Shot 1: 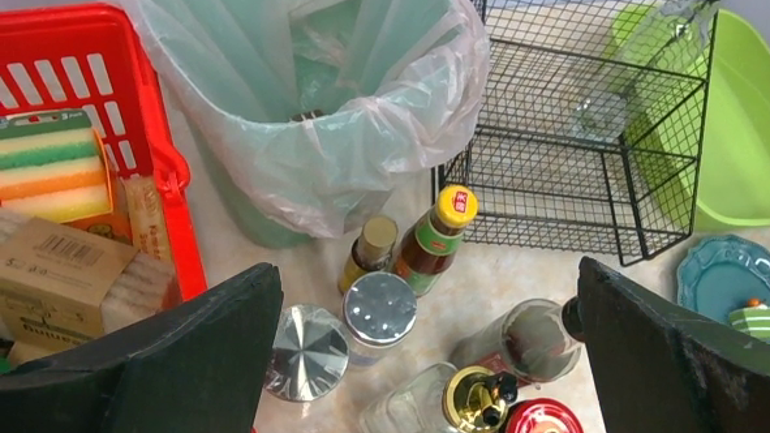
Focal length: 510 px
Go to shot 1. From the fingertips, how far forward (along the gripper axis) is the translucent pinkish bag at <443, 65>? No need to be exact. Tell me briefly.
Around 9 inches forward.

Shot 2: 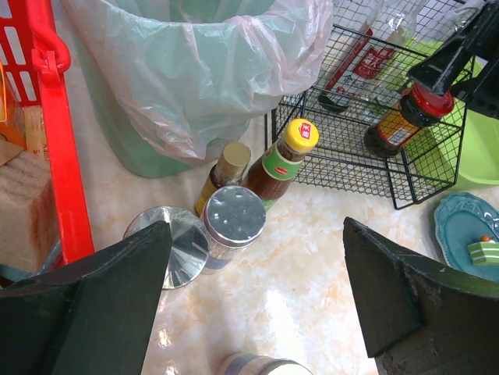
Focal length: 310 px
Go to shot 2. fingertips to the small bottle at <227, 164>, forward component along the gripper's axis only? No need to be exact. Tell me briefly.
Estimated 5 inches.

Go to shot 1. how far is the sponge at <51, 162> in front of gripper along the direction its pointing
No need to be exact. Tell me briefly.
Around 8 inches to go.

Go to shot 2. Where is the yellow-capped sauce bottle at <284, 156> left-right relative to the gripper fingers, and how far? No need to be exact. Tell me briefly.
Approximately 1 inch to the right.

